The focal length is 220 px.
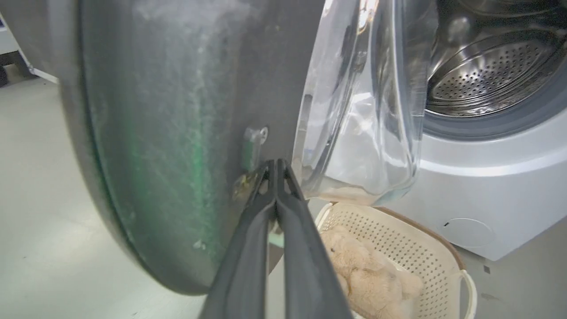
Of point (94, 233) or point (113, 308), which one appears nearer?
point (113, 308)

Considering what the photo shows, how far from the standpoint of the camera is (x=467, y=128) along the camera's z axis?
0.42 m

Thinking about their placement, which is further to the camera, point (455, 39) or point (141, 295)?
point (455, 39)

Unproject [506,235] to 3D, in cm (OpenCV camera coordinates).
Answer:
(53.7, 19.0, 47.7)

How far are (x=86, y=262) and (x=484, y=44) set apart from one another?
4.060 feet

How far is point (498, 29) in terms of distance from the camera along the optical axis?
54.4 centimetres

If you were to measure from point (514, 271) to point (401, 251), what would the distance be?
352 mm

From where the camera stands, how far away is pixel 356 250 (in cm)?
44.0

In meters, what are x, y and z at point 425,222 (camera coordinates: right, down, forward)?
(0.399, 0.186, 0.578)

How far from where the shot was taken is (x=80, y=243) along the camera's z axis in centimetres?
56.6

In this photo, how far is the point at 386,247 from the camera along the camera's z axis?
0.54 metres

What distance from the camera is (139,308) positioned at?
469mm

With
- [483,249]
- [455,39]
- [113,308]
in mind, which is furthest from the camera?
[455,39]

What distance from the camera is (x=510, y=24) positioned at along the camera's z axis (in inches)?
20.66

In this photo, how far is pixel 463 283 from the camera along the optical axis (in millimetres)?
384

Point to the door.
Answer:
(177, 132)

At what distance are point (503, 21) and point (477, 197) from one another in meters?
0.48

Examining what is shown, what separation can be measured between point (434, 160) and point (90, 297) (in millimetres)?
858
